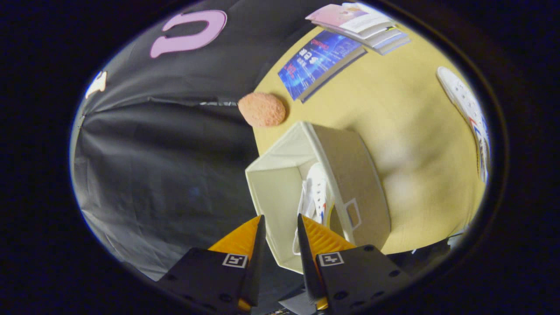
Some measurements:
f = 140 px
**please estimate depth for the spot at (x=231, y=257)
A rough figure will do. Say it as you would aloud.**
six centimetres

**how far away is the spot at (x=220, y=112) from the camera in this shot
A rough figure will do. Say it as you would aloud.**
sixty-eight centimetres

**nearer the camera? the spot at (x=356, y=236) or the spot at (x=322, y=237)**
the spot at (x=322, y=237)

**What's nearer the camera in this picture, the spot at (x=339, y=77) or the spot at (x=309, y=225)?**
the spot at (x=309, y=225)

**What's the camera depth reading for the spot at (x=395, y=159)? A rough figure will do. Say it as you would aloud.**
twenty-one centimetres

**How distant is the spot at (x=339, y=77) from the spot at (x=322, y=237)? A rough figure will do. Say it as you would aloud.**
thirty-seven centimetres

